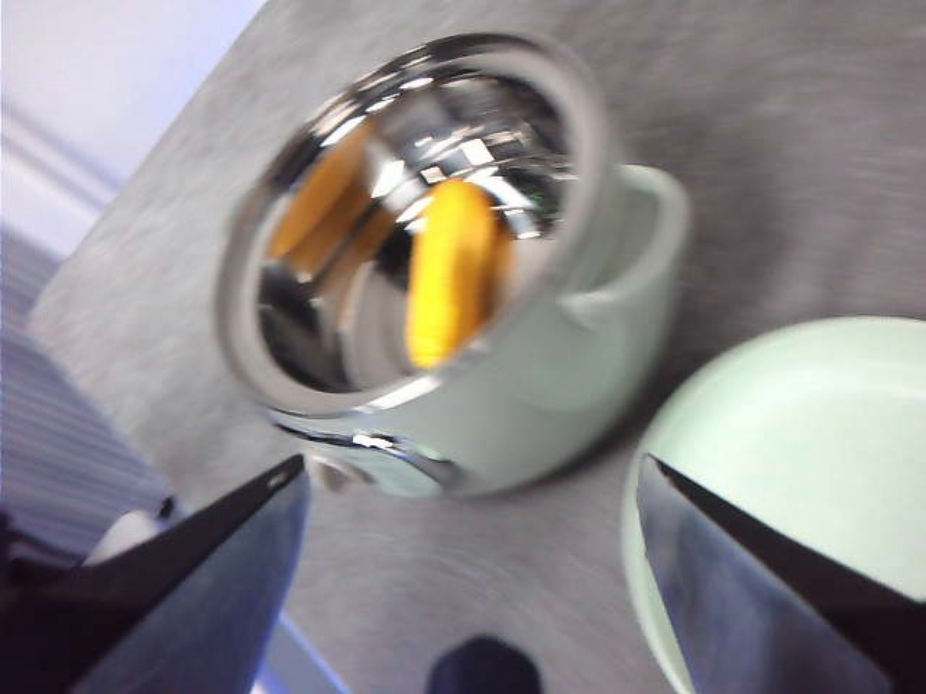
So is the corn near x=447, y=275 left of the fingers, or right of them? Confirmed: left.
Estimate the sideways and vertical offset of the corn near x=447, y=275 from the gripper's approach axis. Move the gripper 1.5cm to the left and 2.4cm down.
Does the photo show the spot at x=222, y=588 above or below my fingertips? In the photo, the spot at x=222, y=588 is below the fingertips.
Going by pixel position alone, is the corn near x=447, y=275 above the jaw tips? Yes.
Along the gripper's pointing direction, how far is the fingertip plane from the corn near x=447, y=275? 24.3cm more.
